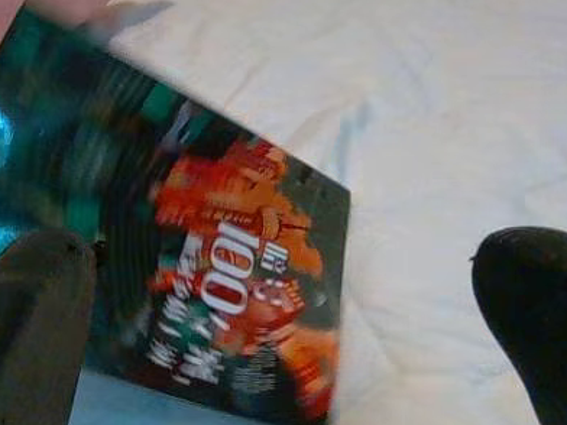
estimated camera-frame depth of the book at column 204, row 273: 24.2 cm.
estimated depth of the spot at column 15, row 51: 21.2 cm.
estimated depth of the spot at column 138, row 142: 23.3 cm.
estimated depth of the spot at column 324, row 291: 27.3 cm.
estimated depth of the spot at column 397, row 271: 30.0 cm.
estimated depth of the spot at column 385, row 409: 24.4 cm.
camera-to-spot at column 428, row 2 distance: 56.1 cm.
